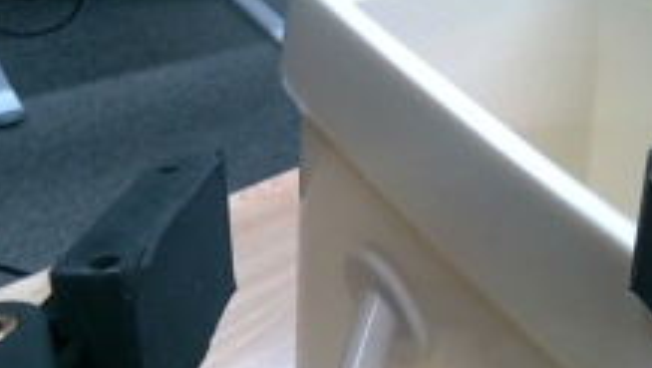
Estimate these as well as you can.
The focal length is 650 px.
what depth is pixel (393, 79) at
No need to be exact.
14 cm.
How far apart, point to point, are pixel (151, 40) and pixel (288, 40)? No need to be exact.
170 cm.
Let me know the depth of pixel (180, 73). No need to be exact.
168 cm.
